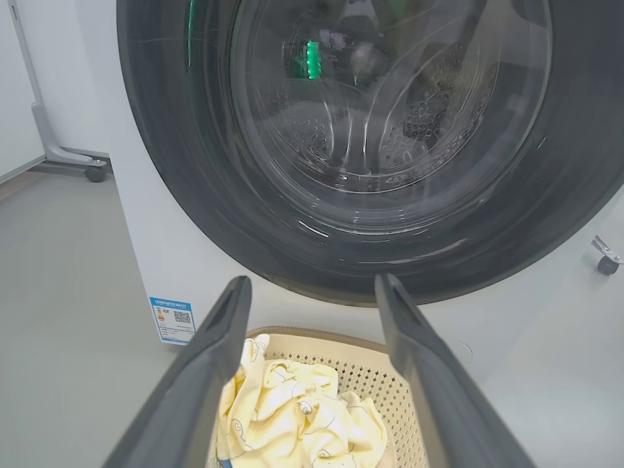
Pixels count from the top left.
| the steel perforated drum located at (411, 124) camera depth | 12.1 in. |
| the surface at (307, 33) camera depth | 10.4 in. |
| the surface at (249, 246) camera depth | 12.0 in. |
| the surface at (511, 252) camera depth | 11.6 in. |
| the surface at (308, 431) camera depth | 13.0 in. |
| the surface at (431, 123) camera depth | 12.0 in. |
